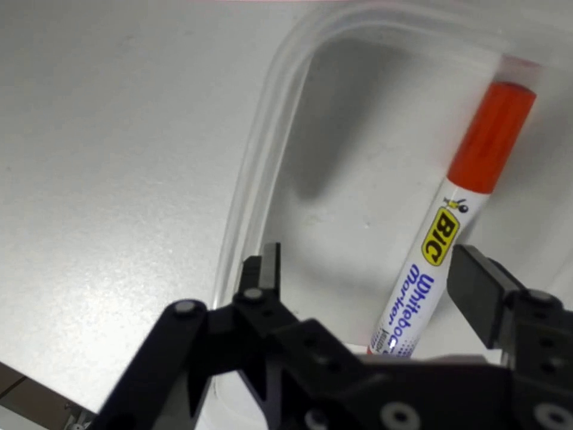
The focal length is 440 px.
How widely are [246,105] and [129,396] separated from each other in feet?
0.355

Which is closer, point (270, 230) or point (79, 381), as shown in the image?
point (270, 230)

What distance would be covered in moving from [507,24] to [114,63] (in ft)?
0.444

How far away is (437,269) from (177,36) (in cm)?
13.1

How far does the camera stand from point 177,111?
163 millimetres

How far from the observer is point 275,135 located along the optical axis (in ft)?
0.548

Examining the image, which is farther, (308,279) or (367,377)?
(308,279)

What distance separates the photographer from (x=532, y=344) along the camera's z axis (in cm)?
9.8

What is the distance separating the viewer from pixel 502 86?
6.04 inches

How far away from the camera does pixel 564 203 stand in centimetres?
18.0

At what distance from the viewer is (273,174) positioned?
0.175m

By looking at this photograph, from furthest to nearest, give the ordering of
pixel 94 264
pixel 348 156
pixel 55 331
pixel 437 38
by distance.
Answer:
pixel 55 331 → pixel 94 264 → pixel 348 156 → pixel 437 38

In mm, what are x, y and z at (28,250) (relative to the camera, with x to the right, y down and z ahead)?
(-114, 16, 195)

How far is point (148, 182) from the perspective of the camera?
6.99 inches

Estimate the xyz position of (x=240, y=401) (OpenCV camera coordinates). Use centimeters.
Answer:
(-2.5, 10.3, 24.1)

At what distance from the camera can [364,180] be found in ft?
0.577

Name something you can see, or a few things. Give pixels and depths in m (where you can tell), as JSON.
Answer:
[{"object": "clear plastic bowl", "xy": [261, 155]}, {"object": "marker", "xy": [447, 224], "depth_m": 0.170}]

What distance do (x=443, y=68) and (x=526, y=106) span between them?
0.032 meters
